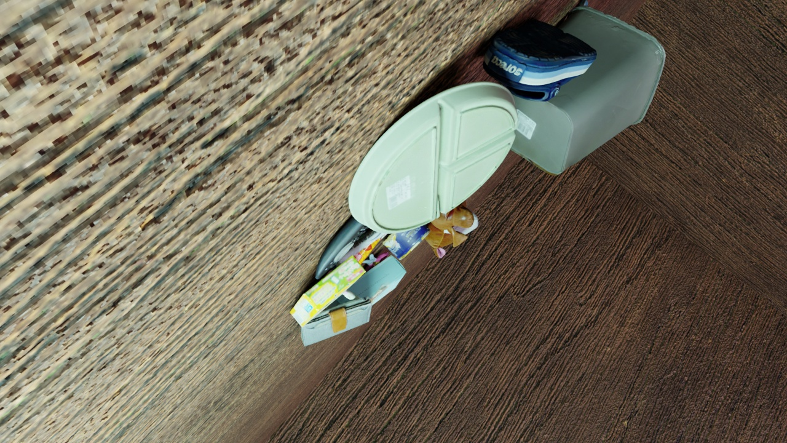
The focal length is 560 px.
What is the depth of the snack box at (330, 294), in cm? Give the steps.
Edges: (293, 317), (359, 263)
Real size across the line of sight ≈ 12.0 cm
Size in the image = √((359 - 293)² + (317 - 263)²) = 85 px
Distance = focal length × real size / size in the image = 560 × 12.0 / 85 = 79.1 cm
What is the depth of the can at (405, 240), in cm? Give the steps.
Edges: (392, 254), (426, 225)
Real size across the line of sight ≈ 8.6 cm
Size in the image = √((426 - 392)² + (254 - 225)²) = 45 px
Distance = focal length × real size / size in the image = 560 × 8.6 / 45 = 107.0 cm
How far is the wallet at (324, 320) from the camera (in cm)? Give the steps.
Edges: (300, 333), (372, 305)
Real size across the line of sight ≈ 13.9 cm
Size in the image = √((372 - 300)² + (333 - 305)²) = 77 px
Distance = focal length × real size / size in the image = 560 × 13.9 / 77 = 101.1 cm
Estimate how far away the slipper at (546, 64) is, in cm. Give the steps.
Edges: (497, 32), (583, 74)
Real size across the line of sight ≈ 12.5 cm
Size in the image = √((583 - 497)² + (74 - 32)²) = 96 px
Distance = focal length × real size / size in the image = 560 × 12.5 / 96 = 72.9 cm
